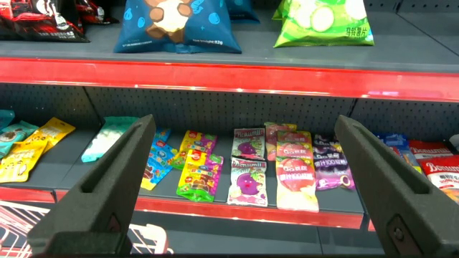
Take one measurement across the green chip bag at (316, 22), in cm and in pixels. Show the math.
Physical span ≈ 14.0 cm
Edge pixels: (283, 23), (368, 21)
Apparent span = √((368 - 283)² + (23 - 21)²) = 85 px
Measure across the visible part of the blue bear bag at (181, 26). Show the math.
Physical span ≈ 17.2 cm
Edge pixels: (122, 26), (230, 26)
Apparent span = 230 - 122 = 108 px
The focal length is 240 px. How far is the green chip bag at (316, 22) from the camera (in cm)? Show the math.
Depth = focal length · physical span / apparent span = 240 · 14.0 / 85 = 39.5 cm
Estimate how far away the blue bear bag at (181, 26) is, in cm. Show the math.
Depth = focal length · physical span / apparent span = 240 · 17.2 / 108 = 38.2 cm
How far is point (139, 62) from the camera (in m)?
0.381
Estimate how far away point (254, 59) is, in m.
0.371
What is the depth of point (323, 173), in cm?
70.5
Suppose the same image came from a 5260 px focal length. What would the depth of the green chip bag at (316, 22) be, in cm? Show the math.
Depth = focal length · physical span / apparent span = 5260 · 14.0 / 85 = 866.4 cm
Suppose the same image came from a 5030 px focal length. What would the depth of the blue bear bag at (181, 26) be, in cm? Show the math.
Depth = focal length · physical span / apparent span = 5030 · 17.2 / 108 = 801.1 cm
